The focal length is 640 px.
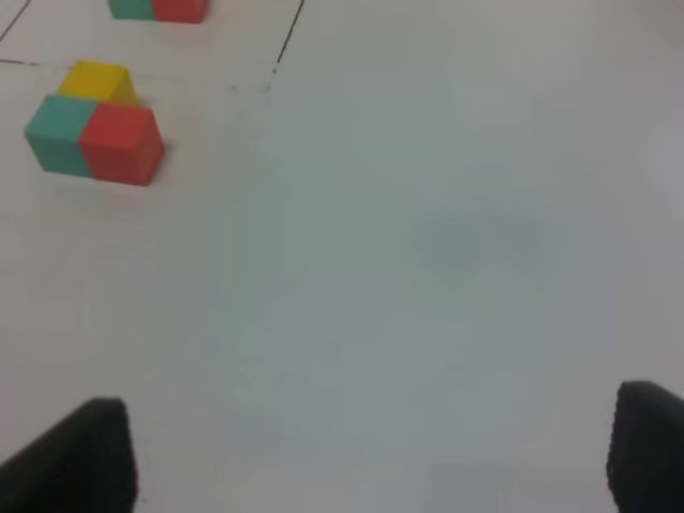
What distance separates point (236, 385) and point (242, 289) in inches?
2.58

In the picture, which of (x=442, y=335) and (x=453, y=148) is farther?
(x=453, y=148)

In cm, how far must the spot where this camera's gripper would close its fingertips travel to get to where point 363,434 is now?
23.5

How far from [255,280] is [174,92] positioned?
7.77 inches

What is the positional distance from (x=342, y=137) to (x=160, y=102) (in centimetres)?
14.7

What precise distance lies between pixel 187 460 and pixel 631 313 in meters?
0.271

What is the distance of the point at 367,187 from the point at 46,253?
0.710ft

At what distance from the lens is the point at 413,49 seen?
21.60 inches

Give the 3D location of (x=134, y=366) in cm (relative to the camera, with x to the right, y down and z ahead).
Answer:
(-11.8, 6.0, 37.0)

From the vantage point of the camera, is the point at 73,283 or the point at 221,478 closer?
the point at 221,478

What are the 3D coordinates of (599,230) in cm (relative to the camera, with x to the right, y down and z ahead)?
(17.3, -2.0, 43.2)

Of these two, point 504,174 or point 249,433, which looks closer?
point 249,433

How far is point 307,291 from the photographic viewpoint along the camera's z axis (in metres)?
0.402

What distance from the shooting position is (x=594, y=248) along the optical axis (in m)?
0.423

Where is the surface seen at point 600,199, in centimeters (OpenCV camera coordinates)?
(18.0, -4.2, 44.8)

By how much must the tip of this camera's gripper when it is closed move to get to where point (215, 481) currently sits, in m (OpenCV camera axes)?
(-0.068, 0.082, 0.211)

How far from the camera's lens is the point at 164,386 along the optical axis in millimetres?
363

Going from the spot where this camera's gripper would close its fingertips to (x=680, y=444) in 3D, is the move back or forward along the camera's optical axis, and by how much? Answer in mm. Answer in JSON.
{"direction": "back", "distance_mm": 23}

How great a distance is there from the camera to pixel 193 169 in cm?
46.4

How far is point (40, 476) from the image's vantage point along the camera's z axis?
0.293ft

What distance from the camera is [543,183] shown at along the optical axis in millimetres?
457

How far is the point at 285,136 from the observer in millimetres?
486

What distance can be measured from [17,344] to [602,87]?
46.2 cm

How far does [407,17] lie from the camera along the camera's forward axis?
0.576 metres

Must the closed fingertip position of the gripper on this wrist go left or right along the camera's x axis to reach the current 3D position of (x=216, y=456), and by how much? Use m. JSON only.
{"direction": "left", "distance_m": 0.069}
